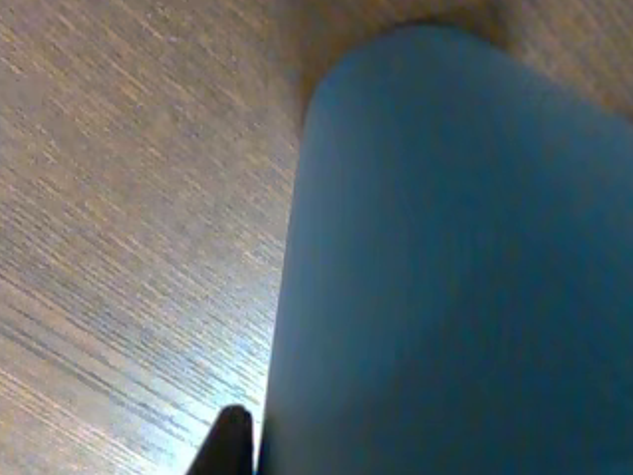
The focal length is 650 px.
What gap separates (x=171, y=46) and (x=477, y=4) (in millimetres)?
93

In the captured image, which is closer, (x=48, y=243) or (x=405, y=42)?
(x=405, y=42)

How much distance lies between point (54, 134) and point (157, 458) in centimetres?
13.6

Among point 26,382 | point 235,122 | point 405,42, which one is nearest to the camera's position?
point 405,42

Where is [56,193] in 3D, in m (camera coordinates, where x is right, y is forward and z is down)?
(-0.085, 0.204, -0.014)

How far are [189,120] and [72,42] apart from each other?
4.2 centimetres

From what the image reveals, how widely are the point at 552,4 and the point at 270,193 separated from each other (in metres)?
0.105

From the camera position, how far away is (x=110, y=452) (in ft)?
0.829

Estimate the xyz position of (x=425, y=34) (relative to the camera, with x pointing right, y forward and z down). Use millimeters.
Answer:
(31, 186, -58)

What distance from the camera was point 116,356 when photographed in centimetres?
23.4

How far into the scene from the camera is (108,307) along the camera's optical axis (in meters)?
0.225

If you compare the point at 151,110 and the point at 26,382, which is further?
the point at 26,382

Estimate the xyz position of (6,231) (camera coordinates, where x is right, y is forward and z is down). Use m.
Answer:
(-0.103, 0.207, -0.002)

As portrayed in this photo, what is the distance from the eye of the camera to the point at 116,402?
24.3 cm

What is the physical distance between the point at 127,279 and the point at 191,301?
0.93 inches

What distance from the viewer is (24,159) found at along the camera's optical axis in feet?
0.649

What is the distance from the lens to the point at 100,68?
0.189 metres

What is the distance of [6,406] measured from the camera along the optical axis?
23.7 cm

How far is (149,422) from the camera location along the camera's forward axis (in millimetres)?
249

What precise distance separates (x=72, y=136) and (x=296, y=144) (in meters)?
0.071

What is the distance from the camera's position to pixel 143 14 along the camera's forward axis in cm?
18.4

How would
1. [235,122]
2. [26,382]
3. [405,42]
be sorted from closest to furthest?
[405,42] < [235,122] < [26,382]
